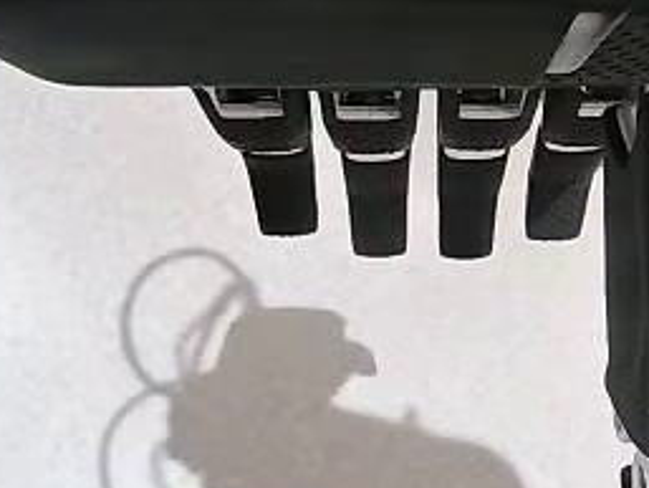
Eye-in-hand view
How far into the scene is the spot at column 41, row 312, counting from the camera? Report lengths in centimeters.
42.2 cm.
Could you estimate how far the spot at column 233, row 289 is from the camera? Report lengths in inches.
16.6 in.
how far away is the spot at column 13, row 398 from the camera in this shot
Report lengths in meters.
0.413 m.
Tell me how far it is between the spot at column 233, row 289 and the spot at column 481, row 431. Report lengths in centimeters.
14.4 cm.
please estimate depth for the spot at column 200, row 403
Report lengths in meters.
0.410 m.
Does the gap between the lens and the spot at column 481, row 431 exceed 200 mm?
Yes.
